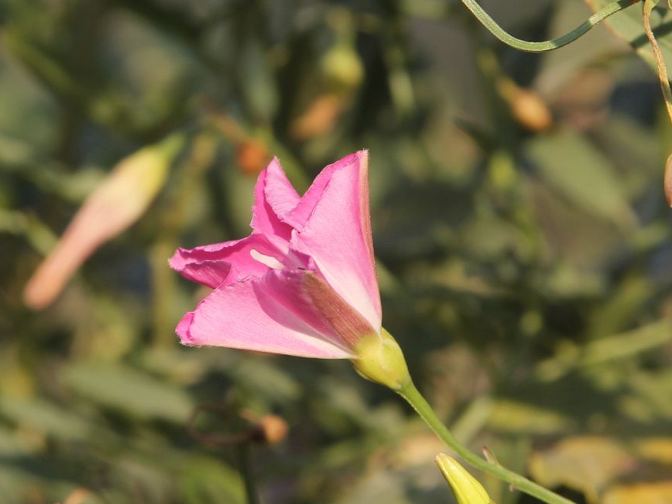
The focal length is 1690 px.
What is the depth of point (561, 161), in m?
0.252
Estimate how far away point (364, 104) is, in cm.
26.6
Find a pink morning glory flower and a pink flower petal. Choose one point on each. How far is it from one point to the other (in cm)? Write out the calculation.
Pink morning glory flower: at (293, 270), depth ~ 14.3 cm
Pink flower petal: at (340, 234), depth ~ 14.5 cm
Difference in the image plane ~ 0.5 cm
Depth difference = 14.5 - 14.3 = 0.2 cm
Total distance = sqrt(difference in the image plane**2 + depth difference**2) = sqrt(0.5**2 + 0.2**2) = 0.5 cm
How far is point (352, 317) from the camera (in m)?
0.146
